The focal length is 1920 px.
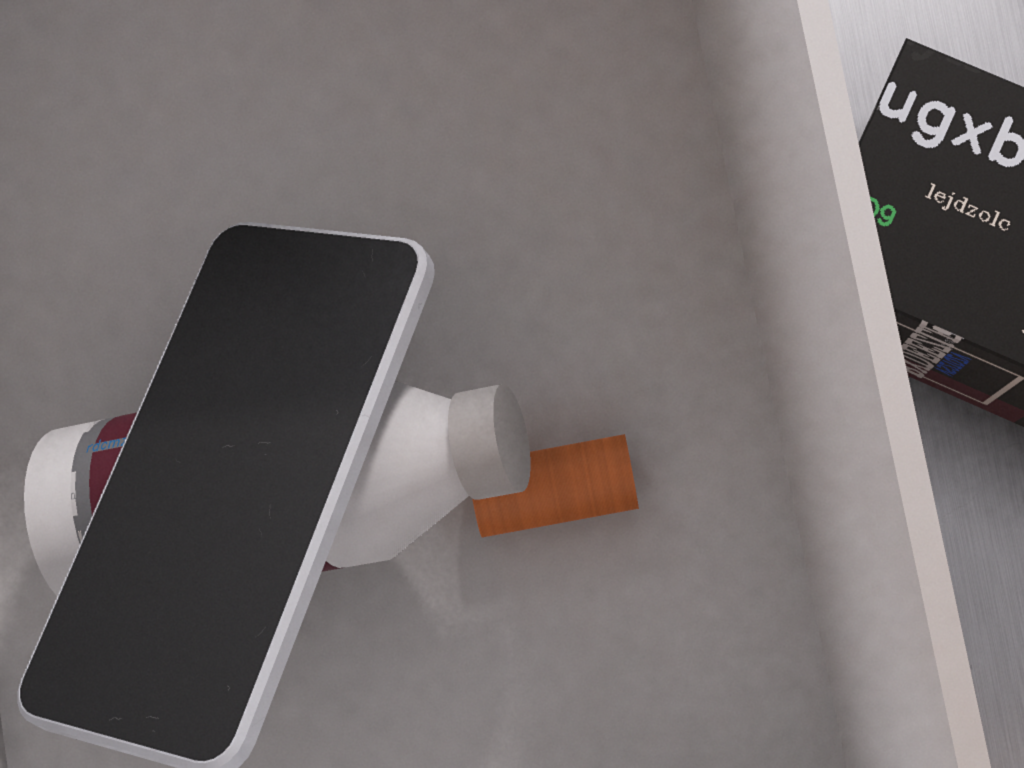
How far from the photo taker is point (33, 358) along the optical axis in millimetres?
599

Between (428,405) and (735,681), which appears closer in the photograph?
(428,405)

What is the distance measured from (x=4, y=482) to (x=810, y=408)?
0.258 m

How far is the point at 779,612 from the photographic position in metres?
0.573

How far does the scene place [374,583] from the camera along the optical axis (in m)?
0.582

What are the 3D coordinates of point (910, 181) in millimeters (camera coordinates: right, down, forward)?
(106, -54, 512)

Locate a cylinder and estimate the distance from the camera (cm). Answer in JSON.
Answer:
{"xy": [564, 488], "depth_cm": 56.0}

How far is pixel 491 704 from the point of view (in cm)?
57.4

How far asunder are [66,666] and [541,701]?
0.147 meters

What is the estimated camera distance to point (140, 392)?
0.595 metres

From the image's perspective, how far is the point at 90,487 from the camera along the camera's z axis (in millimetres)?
533

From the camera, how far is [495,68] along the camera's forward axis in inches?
23.69

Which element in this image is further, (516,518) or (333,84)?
(333,84)

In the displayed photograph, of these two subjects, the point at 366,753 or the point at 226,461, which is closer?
the point at 226,461

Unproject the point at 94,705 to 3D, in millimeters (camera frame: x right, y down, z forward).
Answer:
(-107, 82, 490)

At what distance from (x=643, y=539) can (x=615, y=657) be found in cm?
3.6

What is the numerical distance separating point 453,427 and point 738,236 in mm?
127

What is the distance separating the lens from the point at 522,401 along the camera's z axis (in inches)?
23.09
